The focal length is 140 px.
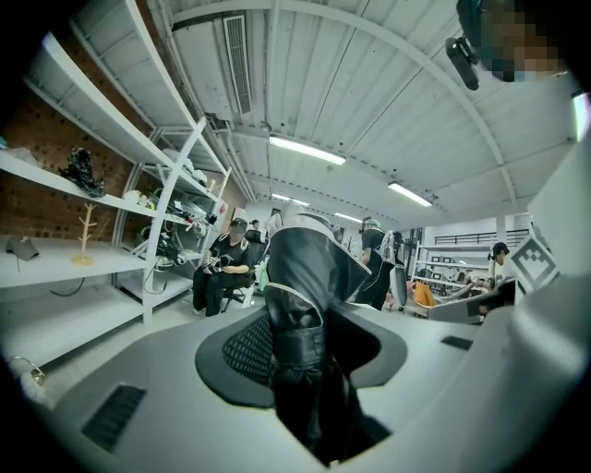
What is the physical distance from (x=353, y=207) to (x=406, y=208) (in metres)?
1.66

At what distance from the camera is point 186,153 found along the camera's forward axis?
0.95 meters

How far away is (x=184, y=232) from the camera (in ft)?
5.74

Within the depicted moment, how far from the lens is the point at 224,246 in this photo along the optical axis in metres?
1.52

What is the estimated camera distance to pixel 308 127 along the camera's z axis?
189.5 cm

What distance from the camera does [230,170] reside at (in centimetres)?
192.5

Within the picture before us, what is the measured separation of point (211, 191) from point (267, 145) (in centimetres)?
148.8

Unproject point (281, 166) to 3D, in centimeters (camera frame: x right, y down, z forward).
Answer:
(-40.7, -168.2, 321.3)

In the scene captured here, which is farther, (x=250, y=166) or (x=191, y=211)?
(x=250, y=166)

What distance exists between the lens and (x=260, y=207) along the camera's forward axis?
4.83 metres

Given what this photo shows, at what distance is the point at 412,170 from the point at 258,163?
3.46m

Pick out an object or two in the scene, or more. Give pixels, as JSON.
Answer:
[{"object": "umbrella", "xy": [309, 276]}]

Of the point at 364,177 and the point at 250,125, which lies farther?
the point at 364,177

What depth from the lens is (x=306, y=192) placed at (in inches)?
163.48

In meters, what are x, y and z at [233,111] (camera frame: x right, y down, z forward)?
(-0.919, -1.767, 1.491)

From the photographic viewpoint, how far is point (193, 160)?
1560 millimetres

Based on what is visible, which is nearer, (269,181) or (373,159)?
(373,159)

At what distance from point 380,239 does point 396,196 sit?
2378mm
